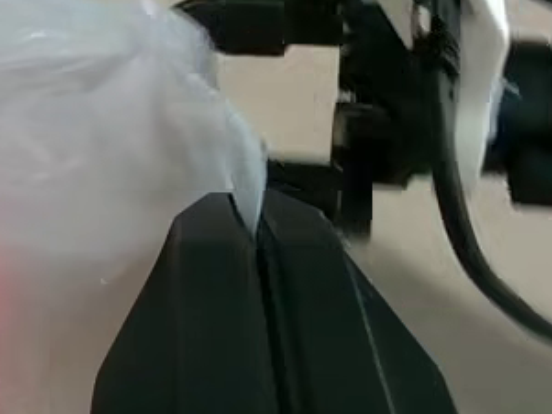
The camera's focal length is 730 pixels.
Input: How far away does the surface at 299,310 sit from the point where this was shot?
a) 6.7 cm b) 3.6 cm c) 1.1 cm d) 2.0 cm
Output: a)
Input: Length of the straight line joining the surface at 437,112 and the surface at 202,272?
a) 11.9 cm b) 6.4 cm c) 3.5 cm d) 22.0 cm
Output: a)
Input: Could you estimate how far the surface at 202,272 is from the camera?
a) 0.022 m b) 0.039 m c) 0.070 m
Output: c)
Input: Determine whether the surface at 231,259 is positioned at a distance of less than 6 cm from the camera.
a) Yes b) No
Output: b)
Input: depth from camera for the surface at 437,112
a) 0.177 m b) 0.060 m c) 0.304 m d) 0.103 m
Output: a)
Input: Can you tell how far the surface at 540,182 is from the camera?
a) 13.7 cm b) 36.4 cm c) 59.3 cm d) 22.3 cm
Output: d)
